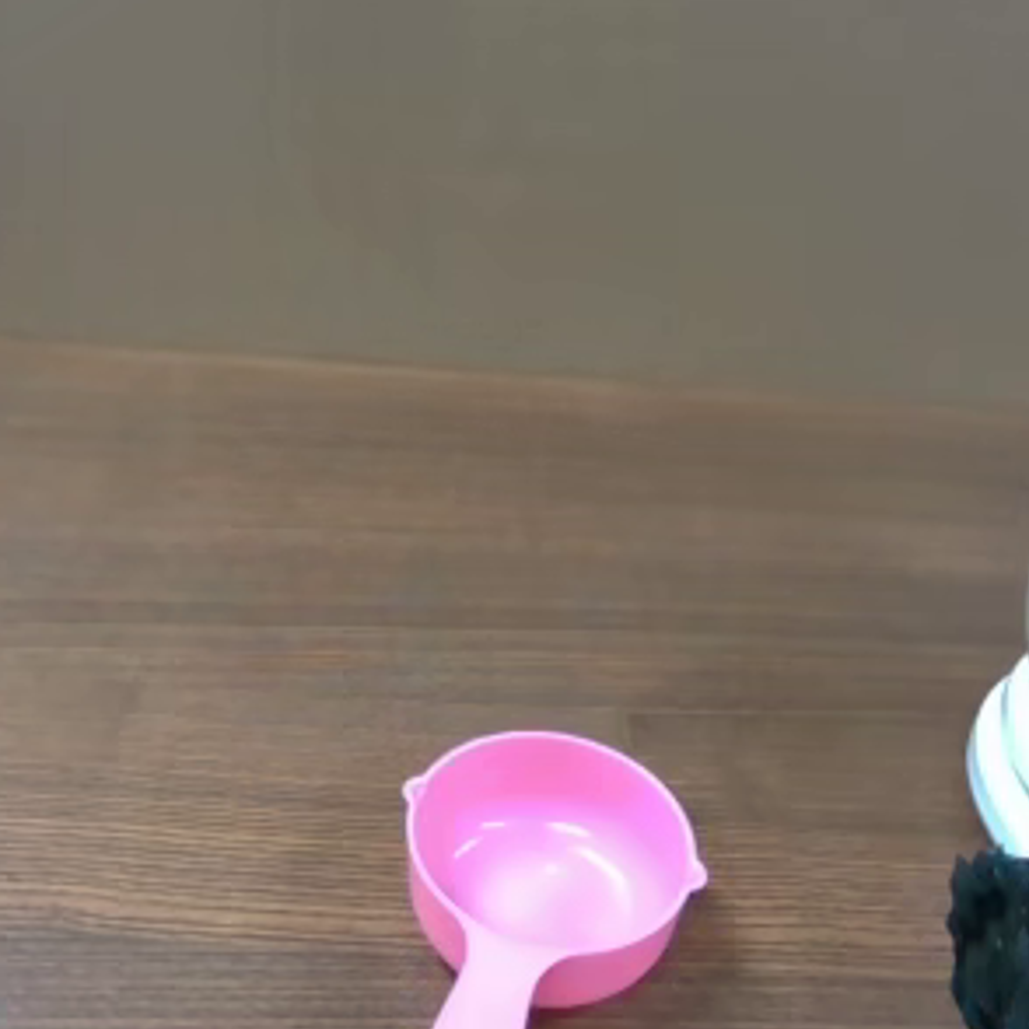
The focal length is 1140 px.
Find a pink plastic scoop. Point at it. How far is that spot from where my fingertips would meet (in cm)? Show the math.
Where the fingertips would meet: pixel (444, 906), depth ≈ 9.5 cm
Pink plastic scoop: pixel (551, 838), depth ≈ 32.1 cm
Ahead = object depth − fingertip depth = 32.1 − 9.5 = 22.6 cm
Right of the fingertips ≈ 2.8 cm
Down from the fingertips ≈ 6.0 cm
Straight-line distance = √(ahead² + right² + down²) = √(22.6² + 2.8² + 6.0²) = 23.5 cm
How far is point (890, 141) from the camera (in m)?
0.572
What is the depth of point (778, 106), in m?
0.562
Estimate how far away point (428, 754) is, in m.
0.358
